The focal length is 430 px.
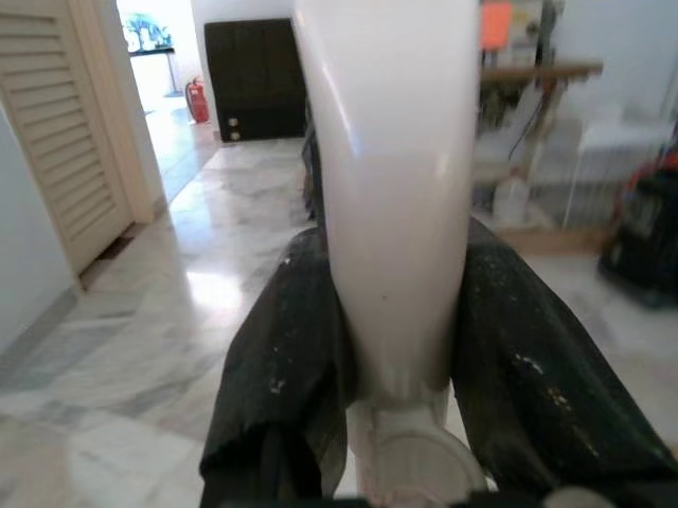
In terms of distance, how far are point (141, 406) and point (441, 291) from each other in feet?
3.80

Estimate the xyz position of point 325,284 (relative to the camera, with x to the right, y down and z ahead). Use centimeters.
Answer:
(-0.2, 0.6, 6.8)

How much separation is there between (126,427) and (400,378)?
1125mm

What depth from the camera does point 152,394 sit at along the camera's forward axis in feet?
3.52

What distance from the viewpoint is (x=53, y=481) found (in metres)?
0.89

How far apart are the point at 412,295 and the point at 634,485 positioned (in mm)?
51

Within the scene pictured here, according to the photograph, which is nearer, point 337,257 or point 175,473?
point 337,257

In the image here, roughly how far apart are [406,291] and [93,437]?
1152 mm

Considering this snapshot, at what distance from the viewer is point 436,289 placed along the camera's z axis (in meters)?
0.06

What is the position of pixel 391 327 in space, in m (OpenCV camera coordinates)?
(0.008, 0.012, 0.063)

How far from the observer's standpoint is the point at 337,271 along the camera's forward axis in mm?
65

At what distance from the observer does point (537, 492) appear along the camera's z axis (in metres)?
0.08

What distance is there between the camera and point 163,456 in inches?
36.46

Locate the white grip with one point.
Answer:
(390, 158)

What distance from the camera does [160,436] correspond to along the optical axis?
0.97 metres

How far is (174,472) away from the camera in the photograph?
35.33 inches

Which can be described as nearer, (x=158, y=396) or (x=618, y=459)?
(x=618, y=459)

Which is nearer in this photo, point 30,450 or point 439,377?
point 439,377
